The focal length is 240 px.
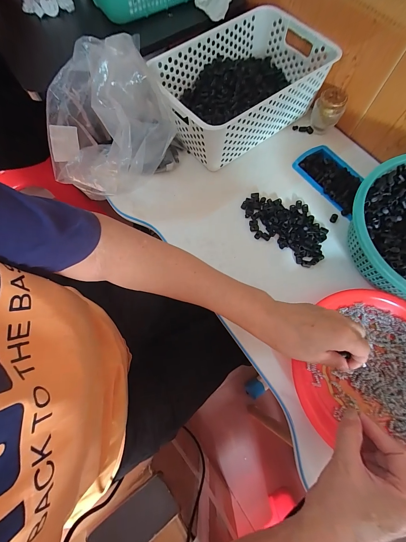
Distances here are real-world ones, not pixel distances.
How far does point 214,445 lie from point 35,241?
0.976 meters

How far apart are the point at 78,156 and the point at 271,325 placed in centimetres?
45.6

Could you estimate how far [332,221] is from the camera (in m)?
0.448

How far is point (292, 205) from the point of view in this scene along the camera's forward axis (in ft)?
1.478

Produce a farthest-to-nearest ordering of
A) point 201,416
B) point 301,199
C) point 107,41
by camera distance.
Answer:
point 201,416 → point 301,199 → point 107,41

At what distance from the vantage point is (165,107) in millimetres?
411

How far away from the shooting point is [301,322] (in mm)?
262

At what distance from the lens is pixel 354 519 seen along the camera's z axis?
19.9 centimetres

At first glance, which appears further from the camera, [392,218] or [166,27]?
[166,27]

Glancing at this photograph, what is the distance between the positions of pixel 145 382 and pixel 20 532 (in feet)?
0.937

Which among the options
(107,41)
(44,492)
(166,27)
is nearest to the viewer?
(44,492)

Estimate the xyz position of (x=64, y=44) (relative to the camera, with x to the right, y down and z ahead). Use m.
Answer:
(-0.334, -0.546, 0.579)

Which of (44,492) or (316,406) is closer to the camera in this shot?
(44,492)

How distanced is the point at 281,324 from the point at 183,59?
53.0 cm

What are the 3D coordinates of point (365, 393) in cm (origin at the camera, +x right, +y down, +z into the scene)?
(22.9, 17.4, 33.9)

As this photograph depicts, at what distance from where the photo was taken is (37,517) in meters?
0.176

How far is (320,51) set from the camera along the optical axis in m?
0.476

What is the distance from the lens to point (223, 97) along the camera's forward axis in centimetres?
48.3

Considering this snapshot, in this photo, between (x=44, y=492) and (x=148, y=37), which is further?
(x=148, y=37)

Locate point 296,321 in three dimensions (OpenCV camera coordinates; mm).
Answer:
(103, 55, 262)

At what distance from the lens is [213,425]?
0.930 meters

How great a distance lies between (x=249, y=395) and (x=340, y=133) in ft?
2.929

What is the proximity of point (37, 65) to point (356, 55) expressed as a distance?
75.6 centimetres
